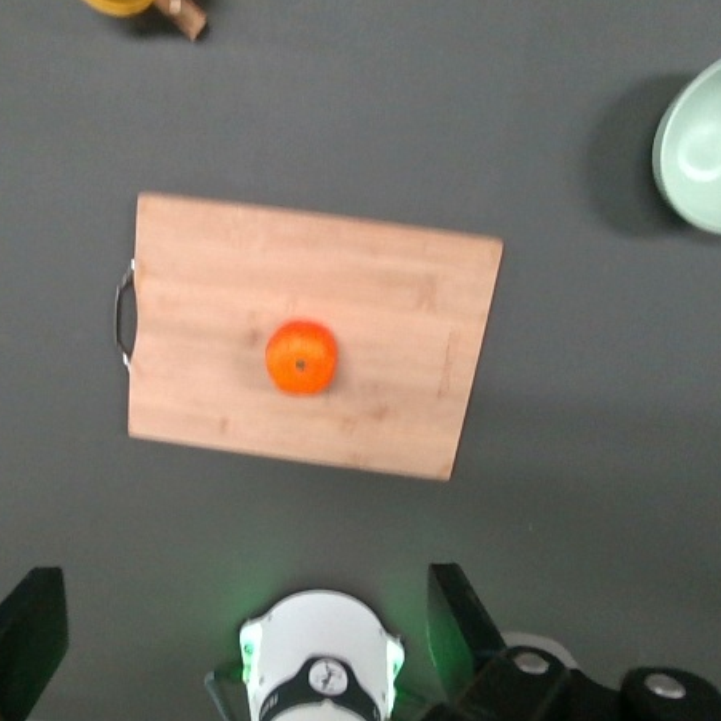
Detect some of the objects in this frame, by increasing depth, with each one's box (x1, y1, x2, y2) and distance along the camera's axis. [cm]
1. orange fruit: [265, 320, 337, 395]; 53.4 cm
2. wooden cutting board: [128, 193, 502, 480]; 57.2 cm

